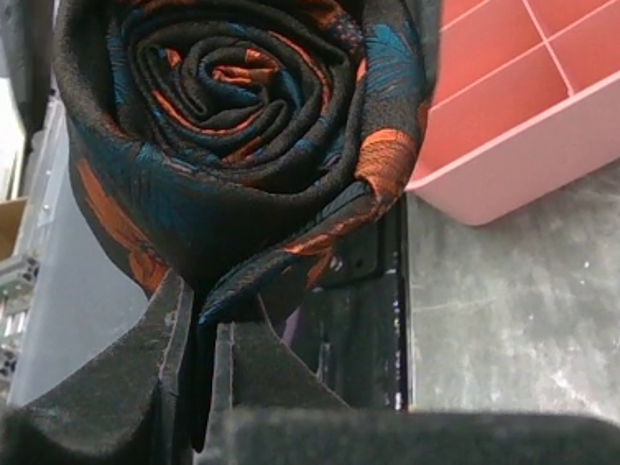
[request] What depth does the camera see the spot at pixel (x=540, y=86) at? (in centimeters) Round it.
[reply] 45 cm
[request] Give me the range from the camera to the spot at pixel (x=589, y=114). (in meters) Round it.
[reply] 0.40 m
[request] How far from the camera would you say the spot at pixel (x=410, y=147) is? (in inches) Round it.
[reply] 5 in
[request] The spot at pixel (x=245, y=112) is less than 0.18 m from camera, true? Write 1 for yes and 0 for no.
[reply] 1
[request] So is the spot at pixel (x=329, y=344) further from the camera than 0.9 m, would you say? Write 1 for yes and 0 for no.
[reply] 0
